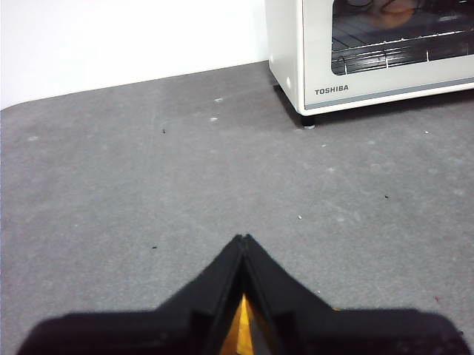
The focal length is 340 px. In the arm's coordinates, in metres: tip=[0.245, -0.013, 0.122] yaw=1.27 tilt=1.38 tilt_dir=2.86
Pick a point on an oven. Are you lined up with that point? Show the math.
Oven: at (370, 55)
Spot straight below the gripper: below the image
Gap right in the image ≈ 0.149 m
Gap up in the image ≈ 0.317 m
Image right, in the arm's axes = (cos(yaw), sin(yaw)) = (cos(1.27), sin(1.27)) = (0.296, 0.955)
Image up, in the arm's axes = (-sin(yaw), cos(yaw)) = (-0.955, 0.296)
Move = gap right × image right + gap up × image up = 0.149 × (0.296, 0.955) + 0.317 × (-0.955, 0.296) = (-0.259, 0.236) m
Target = tip + move = (0.245, -0.013) + (-0.259, 0.236) = (-0.014, 0.223) m
Length of the move = √((-0.259)² + 0.236²) = 0.350 m
Lined up (within 0.02 m)? 0.350 ≥ 0.02, so no
